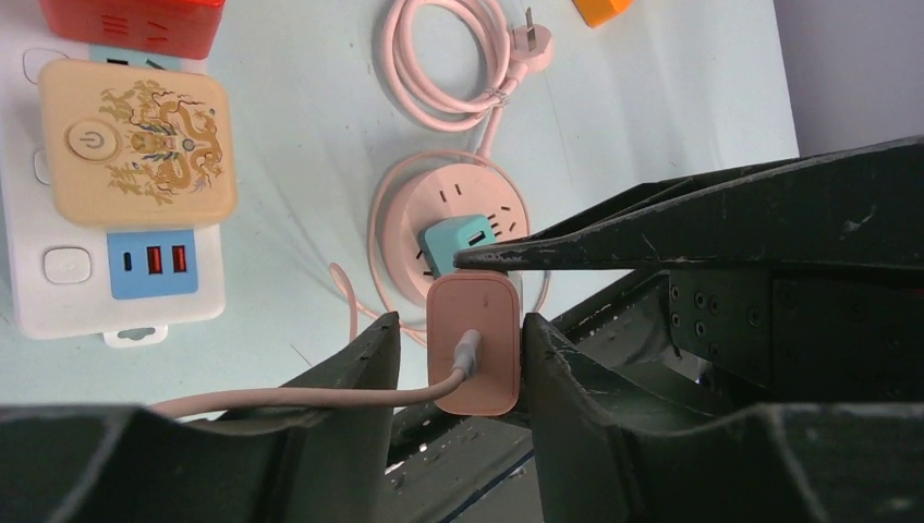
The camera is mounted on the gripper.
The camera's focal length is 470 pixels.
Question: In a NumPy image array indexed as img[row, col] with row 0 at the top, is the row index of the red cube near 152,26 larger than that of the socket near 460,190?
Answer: no

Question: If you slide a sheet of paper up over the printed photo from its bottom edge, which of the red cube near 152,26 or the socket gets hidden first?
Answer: the socket

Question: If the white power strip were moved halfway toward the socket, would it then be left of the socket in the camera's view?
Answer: yes

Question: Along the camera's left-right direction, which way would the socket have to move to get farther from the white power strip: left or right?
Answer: right

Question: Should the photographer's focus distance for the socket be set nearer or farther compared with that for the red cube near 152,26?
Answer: farther

